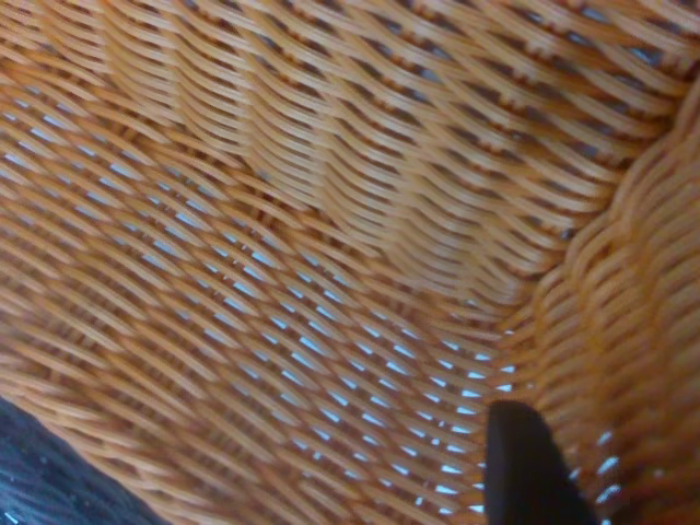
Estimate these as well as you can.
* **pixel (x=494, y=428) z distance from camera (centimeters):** 12
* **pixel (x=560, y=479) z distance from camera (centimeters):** 9
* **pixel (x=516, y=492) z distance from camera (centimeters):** 9
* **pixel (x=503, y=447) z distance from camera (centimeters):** 11
